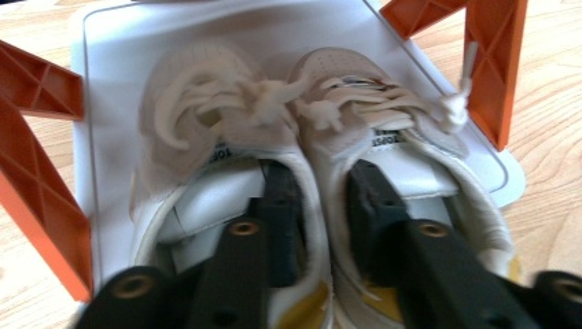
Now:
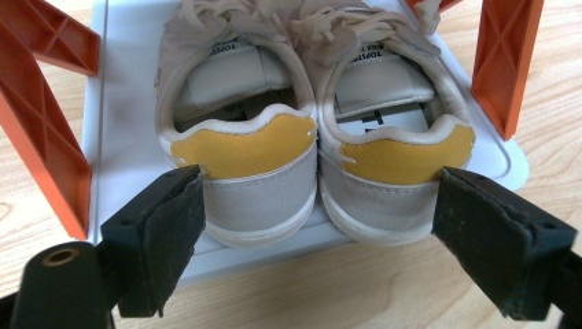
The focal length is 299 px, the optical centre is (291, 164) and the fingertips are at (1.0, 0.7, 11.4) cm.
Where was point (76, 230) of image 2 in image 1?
[81, 292]
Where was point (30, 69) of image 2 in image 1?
[18, 127]
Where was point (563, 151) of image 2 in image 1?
[551, 155]
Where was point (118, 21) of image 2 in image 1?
[100, 59]
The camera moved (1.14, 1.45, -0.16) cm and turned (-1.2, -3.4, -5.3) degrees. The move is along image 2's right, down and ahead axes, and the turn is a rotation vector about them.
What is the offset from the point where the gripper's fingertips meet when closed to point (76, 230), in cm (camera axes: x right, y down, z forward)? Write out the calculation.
Same point in image 1: (81, 292)
Lens distortion: small
With the camera's turn undone = (81, 292) rotated by (1.2, 3.4, 5.3) degrees = (98, 262)
Disparity in y = 262 - 230 = 32 px
Pixels from centre = 262 - 164 = 98 px
Depth = (focal length * move down - pixels from centre * move ahead) / disparity = (299 * 1.45 - 98 * (-0.16)) / 32 = (433.55 - (-15.68)) / 32 = 449.23 / 32 = 14.0 cm
Right of the camera: about -10.2 cm
Down from the camera: about 3.2 cm
Offset = (right, down, depth) - fingertips = (-10.2, 3.2, 14.0) - (1.0, 0.7, 11.4) = (-11.2, 2.5, 2.6) cm
Between the fingers? no
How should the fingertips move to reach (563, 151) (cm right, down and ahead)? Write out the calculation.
Same point in image 1: (551, 155)
Lens distortion: small
With the camera's turn undone = (551, 155) rotated by (1.2, 3.4, 5.3) degrees = (584, 174)
Disparity in y = 174 - 151 = 23 px
Pixels from centre = 174 - 164 = 10 px
Depth = (focal length * move down - pixels from centre * move ahead) / disparity = (299 * 1.45 - 10 * (-0.16)) / 23 = (433.55 - (-1.6)) / 23 = 435.15 / 23 = 18.9 cm
Right of the camera: about 17.4 cm
Down from the camera: about -0.9 cm
Offset = (right, down, depth) - fingertips = (17.4, -0.9, 18.9) - (1.0, 0.7, 11.4) = (16.4, -1.6, 7.5) cm
Between the fingers? no
